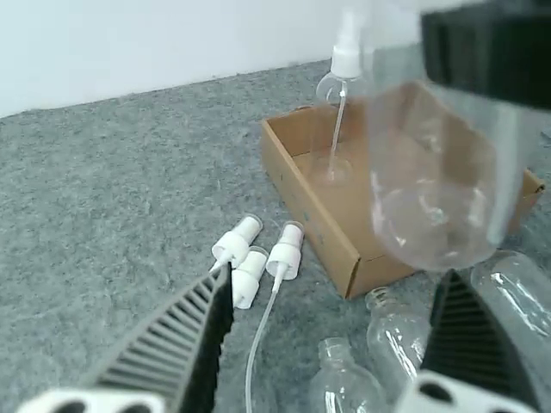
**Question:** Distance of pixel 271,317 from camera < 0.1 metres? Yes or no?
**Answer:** No.

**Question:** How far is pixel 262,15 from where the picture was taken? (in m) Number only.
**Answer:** 0.535

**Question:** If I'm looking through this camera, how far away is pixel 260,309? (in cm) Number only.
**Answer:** 29.3

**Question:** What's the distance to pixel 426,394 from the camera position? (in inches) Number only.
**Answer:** 2.8

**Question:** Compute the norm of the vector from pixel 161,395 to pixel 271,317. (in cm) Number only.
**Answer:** 21.9

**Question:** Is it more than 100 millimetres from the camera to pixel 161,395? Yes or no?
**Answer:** No.

